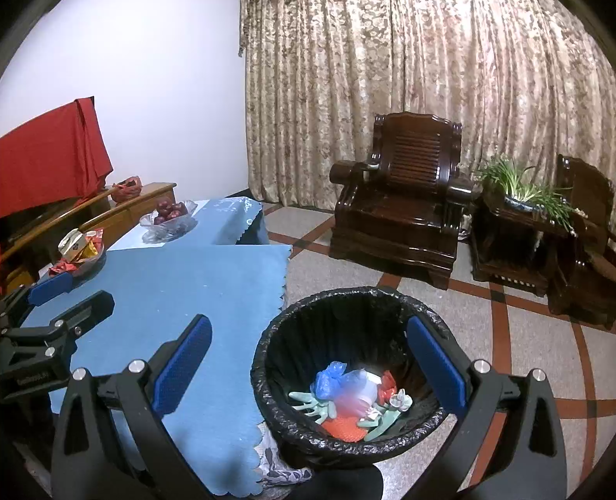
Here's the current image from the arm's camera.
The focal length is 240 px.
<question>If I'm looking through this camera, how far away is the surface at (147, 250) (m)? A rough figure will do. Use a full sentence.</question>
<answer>The surface at (147, 250) has a depth from the camera of 0.74 meters.</answer>
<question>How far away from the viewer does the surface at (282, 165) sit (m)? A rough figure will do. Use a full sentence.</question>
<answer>The surface at (282, 165) lies at roughly 2.46 meters from the camera.</answer>
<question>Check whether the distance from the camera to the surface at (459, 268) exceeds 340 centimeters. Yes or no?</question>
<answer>no</answer>
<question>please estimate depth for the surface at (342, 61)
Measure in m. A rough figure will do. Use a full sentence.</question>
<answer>The surface at (342, 61) appears at a camera distance of 1.65 meters.</answer>
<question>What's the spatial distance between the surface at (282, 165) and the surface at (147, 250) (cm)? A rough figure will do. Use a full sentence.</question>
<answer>Taking depth into account, the surface at (282, 165) and the surface at (147, 250) are 198 centimeters apart.</answer>
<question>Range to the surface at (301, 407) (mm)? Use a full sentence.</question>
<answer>Relative to the camera, the surface at (301, 407) sits at a depth of 407 millimeters.</answer>
